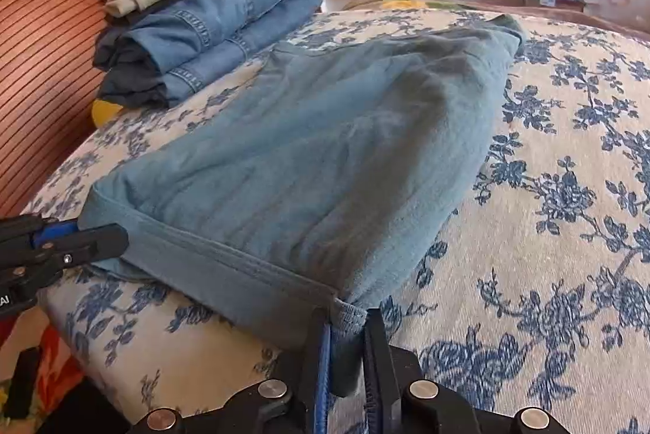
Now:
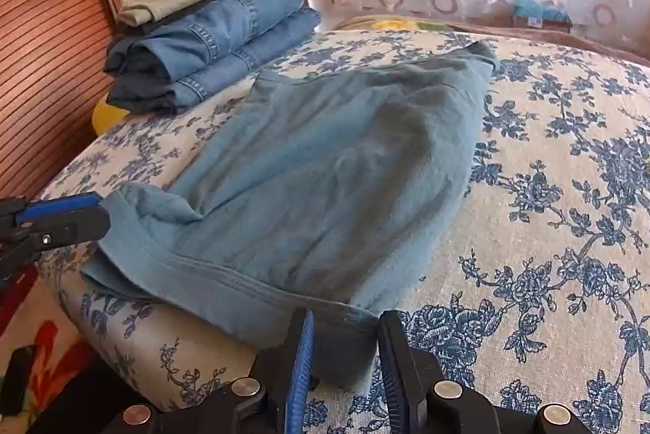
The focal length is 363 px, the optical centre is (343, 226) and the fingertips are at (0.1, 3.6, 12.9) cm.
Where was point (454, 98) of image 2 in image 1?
[476, 68]
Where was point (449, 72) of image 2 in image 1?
[472, 41]
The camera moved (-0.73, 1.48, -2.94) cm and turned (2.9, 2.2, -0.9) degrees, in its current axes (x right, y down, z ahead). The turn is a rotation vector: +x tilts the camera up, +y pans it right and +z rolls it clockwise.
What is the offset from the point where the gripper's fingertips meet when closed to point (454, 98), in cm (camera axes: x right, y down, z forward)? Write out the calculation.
Match in image 1: (476, 68)
Lens distortion: too large to triangulate
Depth ~ 22.9 cm
Right of the camera ~ 7.6 cm
Down from the camera ~ -8.7 cm
From the fingertips = (right, down, depth) - fingertips = (7.6, -8.7, 22.9) - (0.1, 3.6, 12.9) = (7.5, -12.3, 10.0) cm
Between the fingers? no
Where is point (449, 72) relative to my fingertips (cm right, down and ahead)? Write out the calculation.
Match in image 1: (472, 41)
Lens distortion: too large to triangulate
Depth ~ 25.5 cm
Right of the camera ~ 8.2 cm
Down from the camera ~ -11.9 cm
From the fingertips = (right, down, depth) - fingertips = (8.2, -11.9, 25.5) - (0.1, 3.6, 12.9) = (8.1, -15.5, 12.6) cm
Between the fingers? no
